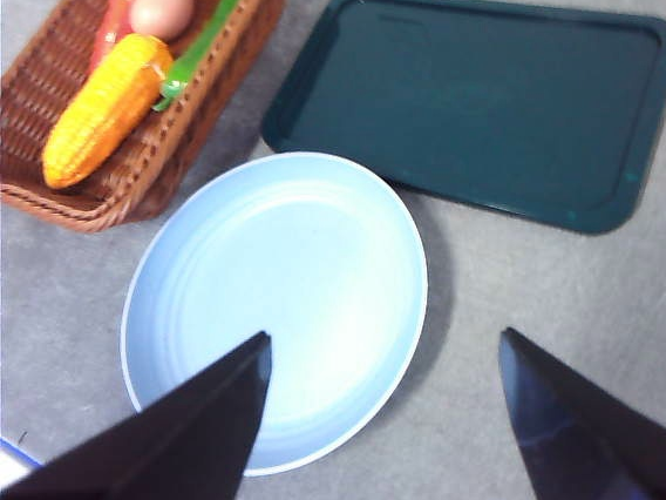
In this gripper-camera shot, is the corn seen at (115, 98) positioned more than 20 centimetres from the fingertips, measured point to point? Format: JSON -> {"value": true}
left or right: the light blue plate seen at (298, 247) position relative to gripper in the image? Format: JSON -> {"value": "left"}
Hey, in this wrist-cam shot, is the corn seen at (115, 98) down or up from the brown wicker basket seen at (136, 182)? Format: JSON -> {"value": "up"}
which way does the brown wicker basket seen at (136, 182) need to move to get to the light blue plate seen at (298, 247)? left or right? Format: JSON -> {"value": "right"}
